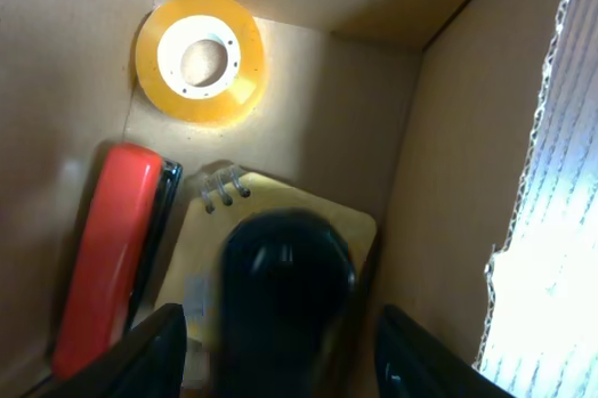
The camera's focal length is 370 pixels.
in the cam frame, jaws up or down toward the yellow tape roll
up
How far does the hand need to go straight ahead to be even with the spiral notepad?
6.9 cm
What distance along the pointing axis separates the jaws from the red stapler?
4.6 cm
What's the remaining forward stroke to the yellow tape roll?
10.4 cm
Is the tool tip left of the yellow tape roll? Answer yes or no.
no
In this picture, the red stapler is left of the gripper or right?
left
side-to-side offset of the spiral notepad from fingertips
left by 2.9 cm
